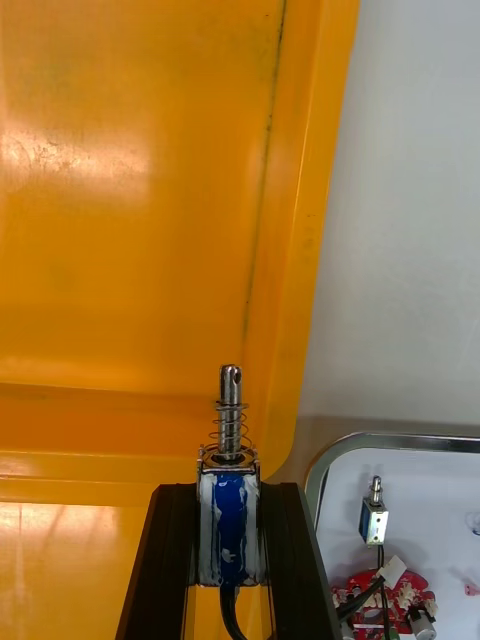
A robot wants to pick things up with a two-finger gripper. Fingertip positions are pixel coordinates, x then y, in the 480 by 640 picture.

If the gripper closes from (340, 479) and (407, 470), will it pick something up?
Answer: Yes

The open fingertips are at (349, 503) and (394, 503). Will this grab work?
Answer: Yes

